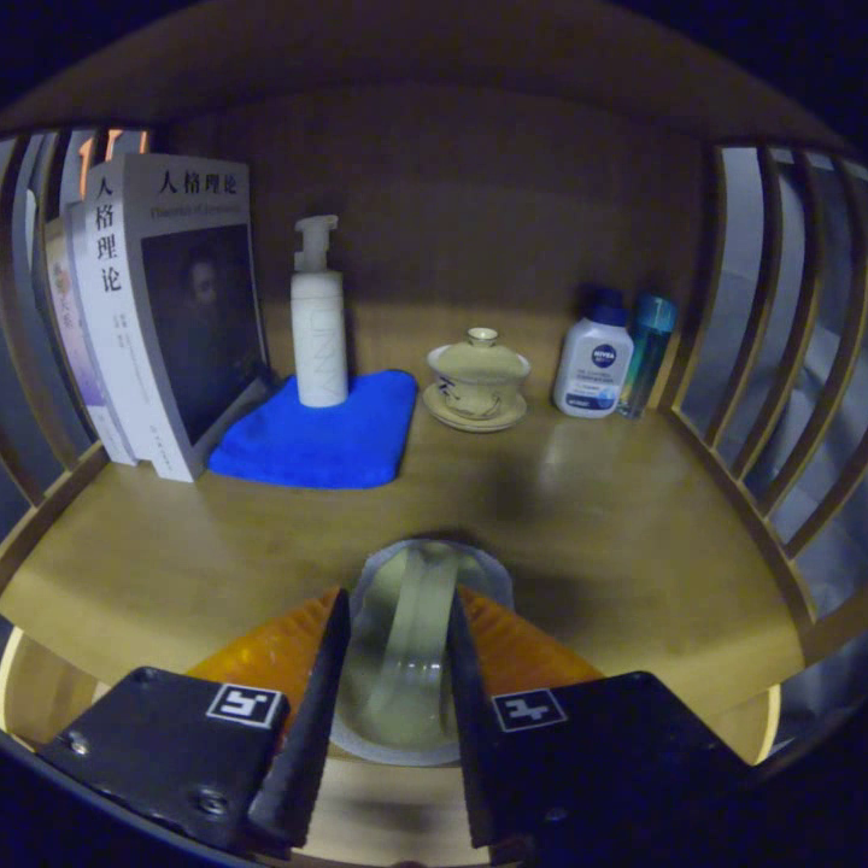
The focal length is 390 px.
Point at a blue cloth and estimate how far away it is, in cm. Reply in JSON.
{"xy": [300, 447], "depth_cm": 26.2}
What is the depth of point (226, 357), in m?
0.291
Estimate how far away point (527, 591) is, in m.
0.184
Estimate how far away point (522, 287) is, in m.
0.310
